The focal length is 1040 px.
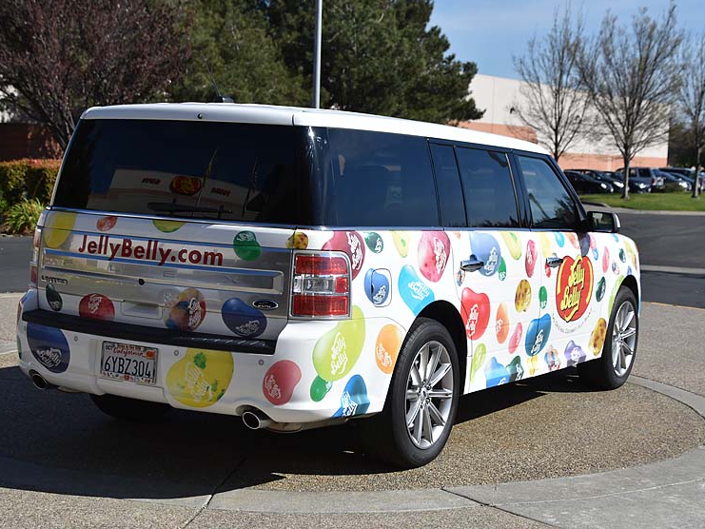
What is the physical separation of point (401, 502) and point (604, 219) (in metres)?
3.66

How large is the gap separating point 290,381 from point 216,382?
386mm

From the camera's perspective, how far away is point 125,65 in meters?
26.6

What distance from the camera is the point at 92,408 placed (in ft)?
22.9

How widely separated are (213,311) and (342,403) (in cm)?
78

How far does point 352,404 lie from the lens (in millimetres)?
5205

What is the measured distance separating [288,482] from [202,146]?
1.82m

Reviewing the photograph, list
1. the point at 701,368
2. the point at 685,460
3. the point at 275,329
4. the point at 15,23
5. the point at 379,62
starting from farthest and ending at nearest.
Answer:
the point at 379,62
the point at 15,23
the point at 701,368
the point at 685,460
the point at 275,329

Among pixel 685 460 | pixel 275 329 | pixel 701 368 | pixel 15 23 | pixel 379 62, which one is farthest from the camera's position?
pixel 379 62

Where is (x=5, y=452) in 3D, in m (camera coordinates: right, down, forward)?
(-1.94, 1.05, 5.81)

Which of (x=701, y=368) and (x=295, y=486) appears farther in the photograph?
(x=701, y=368)

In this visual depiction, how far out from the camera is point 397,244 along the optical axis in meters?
5.51

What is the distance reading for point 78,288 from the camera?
220 inches

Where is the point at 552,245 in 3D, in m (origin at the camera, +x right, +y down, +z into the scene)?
(1.37, -0.13, 7.15)

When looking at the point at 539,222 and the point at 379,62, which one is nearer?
the point at 539,222

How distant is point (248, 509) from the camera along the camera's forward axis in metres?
4.96

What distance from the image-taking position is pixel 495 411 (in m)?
7.43

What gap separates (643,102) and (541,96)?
528 centimetres

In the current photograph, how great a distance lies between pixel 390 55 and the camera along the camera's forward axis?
4228 cm

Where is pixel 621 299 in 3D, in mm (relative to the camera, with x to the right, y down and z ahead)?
(2160, 279, 8360)

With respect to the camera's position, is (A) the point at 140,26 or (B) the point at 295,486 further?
(A) the point at 140,26

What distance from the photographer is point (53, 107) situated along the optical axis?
2587cm

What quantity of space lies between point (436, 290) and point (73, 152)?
219cm
